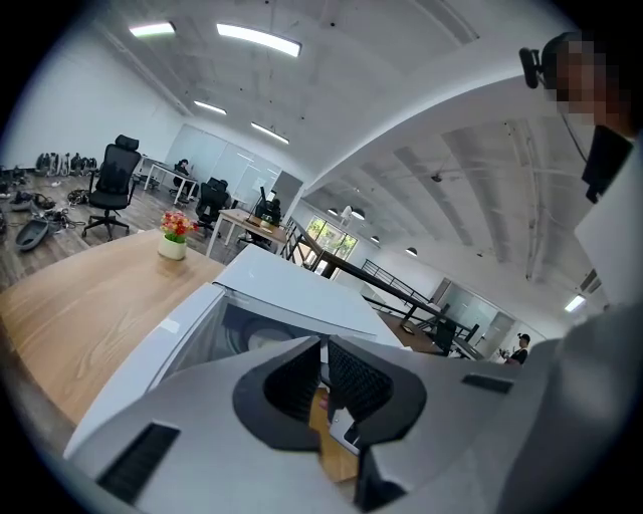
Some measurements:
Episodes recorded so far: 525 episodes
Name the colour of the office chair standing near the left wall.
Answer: Black
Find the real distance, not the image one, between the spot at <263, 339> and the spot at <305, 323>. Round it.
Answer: 0.2 m.
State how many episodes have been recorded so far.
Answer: 525 episodes
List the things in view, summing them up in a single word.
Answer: Furniture
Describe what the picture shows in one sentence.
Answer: A wide-angle view from a gripper shows a white box-shaped appliance beside a wooden table with a small pot of flowers, in a large room with desks, chairs and a few people.
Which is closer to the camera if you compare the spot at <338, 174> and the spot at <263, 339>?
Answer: The spot at <263, 339>.
